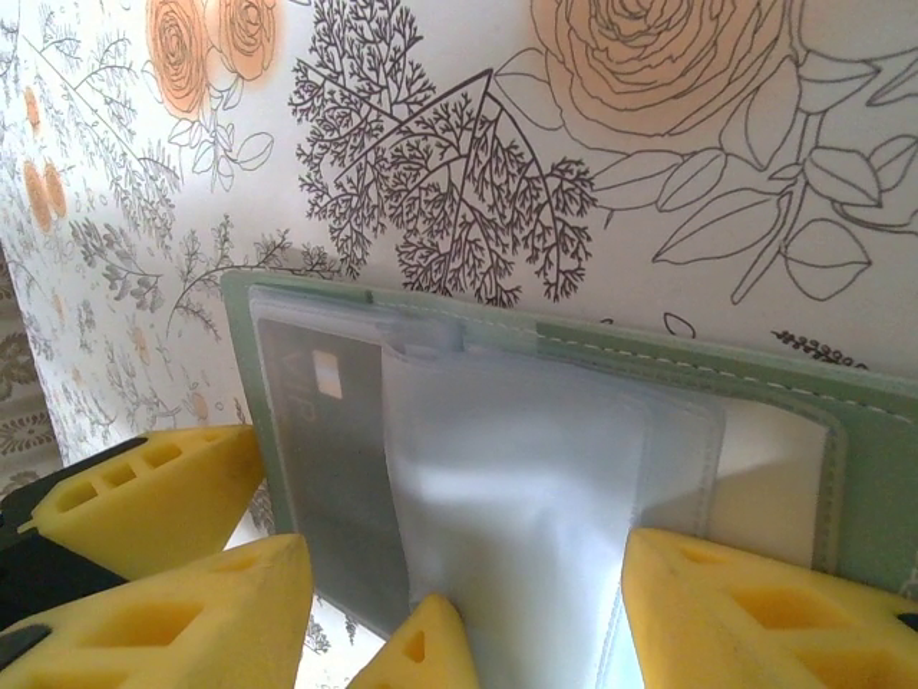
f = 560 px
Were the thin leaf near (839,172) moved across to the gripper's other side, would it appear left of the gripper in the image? yes
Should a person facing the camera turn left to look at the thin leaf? yes
